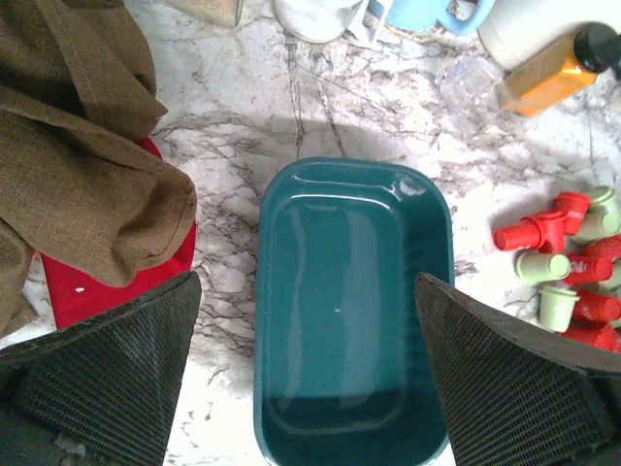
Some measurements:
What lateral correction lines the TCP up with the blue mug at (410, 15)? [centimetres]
Right by 11cm.
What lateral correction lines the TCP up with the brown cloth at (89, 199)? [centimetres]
Left by 13cm.
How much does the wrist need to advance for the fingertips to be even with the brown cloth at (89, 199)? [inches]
About 3in.
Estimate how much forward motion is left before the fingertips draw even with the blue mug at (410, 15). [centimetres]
About 34cm.
